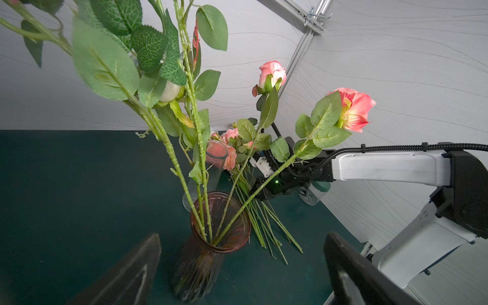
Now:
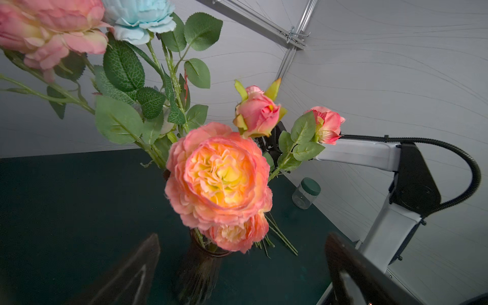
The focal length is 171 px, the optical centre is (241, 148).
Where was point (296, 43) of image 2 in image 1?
[314, 27]
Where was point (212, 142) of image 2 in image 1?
moved
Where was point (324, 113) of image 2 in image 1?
[351, 95]
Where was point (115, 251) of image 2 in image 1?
[109, 236]
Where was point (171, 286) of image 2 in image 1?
[168, 277]
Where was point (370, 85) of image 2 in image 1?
[394, 75]
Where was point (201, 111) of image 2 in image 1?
[212, 79]
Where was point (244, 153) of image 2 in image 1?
moved
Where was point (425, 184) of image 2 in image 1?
moved
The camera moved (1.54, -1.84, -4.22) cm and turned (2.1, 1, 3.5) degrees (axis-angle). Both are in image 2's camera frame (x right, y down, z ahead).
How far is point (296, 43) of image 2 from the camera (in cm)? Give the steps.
Match in image 1: (314, 27)
Lens distortion: small, but non-square pixels can throw off triangulation
Depth ≈ 81.9 cm
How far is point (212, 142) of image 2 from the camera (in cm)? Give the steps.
Match in image 1: it moved, so can't triangulate
Depth ≈ 13.9 cm
